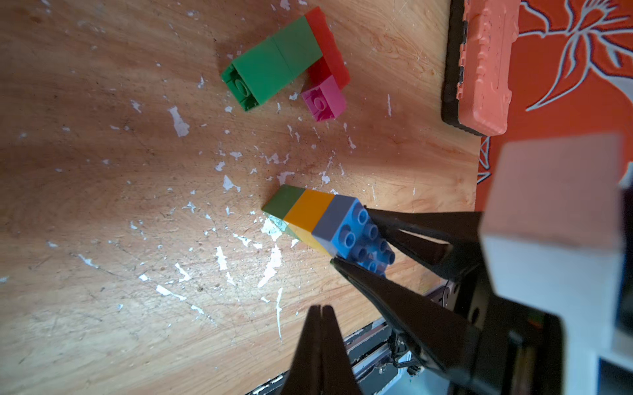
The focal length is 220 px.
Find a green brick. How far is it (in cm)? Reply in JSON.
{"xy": [295, 40], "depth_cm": 17.4}
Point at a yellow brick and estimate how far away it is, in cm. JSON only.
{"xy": [304, 216], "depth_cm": 15.8}
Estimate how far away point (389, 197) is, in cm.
32.1
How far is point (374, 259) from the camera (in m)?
0.151
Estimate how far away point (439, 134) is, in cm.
39.8
